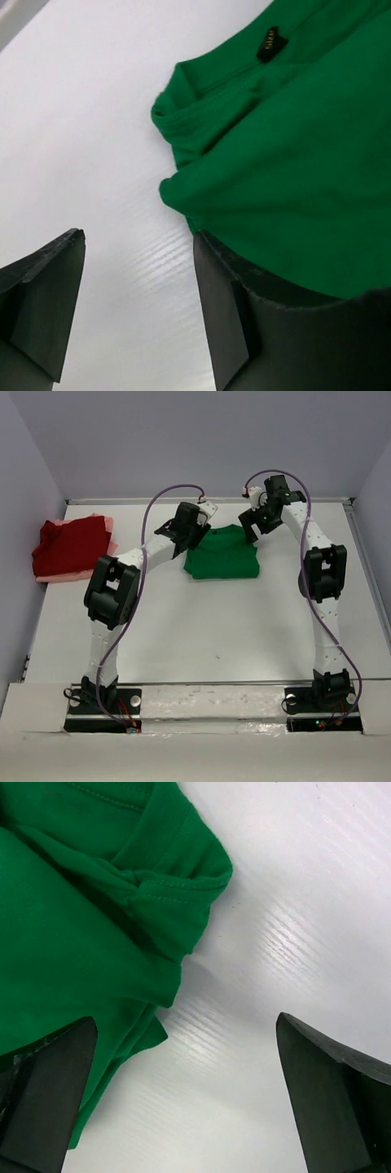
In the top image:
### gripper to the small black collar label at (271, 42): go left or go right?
right

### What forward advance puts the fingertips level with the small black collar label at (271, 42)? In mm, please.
110

